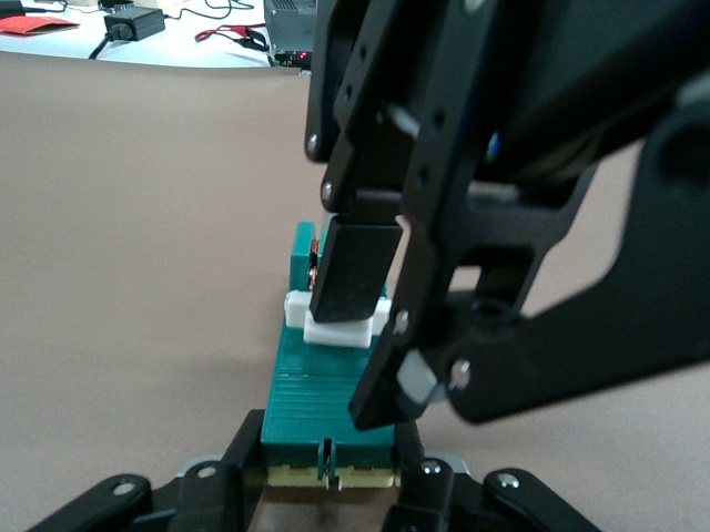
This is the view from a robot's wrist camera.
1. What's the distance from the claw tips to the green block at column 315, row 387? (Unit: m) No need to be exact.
about 0.03 m
